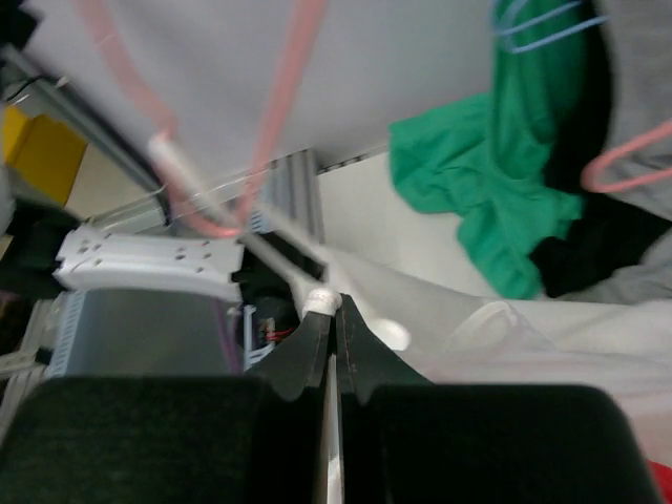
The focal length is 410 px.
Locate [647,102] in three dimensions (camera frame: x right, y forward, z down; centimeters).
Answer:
(24.4, 31.9, -12.2)

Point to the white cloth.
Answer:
(504, 336)

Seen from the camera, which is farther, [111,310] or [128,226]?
[128,226]

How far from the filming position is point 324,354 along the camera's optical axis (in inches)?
3.62

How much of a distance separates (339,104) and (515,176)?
330mm

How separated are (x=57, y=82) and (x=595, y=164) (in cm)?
68.5

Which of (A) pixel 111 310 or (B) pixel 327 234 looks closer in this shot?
(B) pixel 327 234

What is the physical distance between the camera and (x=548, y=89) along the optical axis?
1.313ft

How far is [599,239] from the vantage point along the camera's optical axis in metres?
0.422

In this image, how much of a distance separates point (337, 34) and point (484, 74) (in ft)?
0.809

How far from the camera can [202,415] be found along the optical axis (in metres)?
0.033

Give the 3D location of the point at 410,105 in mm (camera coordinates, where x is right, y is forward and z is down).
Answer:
(121, 679, -252)

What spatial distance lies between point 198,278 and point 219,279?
0.89 inches

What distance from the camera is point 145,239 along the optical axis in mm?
449

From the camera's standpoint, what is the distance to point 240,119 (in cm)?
66.8

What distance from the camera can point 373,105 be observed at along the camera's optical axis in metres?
0.672

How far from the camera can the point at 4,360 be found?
0.702m

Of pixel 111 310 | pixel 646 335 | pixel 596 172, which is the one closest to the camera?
pixel 646 335
